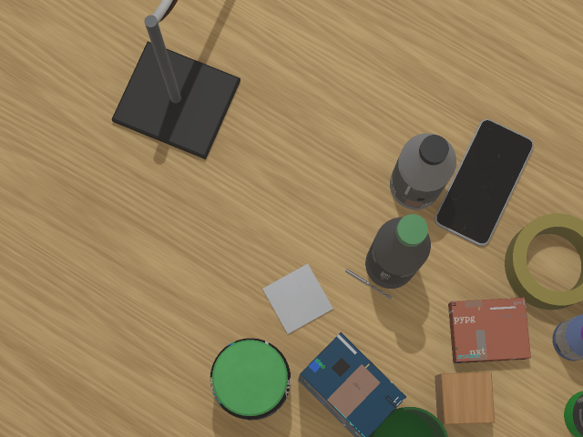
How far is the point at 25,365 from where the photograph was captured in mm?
1288

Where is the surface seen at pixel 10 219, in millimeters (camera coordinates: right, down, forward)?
(-336, 2, 1320)

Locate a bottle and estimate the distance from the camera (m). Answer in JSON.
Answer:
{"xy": [423, 170], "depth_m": 1.187}

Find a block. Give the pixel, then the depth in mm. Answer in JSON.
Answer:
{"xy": [465, 398], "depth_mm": 1228}

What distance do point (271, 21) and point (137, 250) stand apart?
0.329m

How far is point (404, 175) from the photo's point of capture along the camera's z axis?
121.3cm

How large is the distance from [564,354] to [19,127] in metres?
0.701

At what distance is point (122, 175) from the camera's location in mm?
1332

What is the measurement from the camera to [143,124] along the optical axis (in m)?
1.328

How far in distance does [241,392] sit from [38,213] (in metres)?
0.351

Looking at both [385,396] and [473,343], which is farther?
[473,343]

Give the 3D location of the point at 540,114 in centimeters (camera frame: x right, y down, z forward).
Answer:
(30.4, -12.7, 134.9)

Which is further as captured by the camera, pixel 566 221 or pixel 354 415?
pixel 566 221

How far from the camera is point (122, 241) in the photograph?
1.316 meters

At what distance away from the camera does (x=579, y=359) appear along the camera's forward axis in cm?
126.1

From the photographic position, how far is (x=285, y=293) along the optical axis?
1302 mm

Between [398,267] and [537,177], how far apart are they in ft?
0.889

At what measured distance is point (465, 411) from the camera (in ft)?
4.021

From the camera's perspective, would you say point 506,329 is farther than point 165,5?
Yes
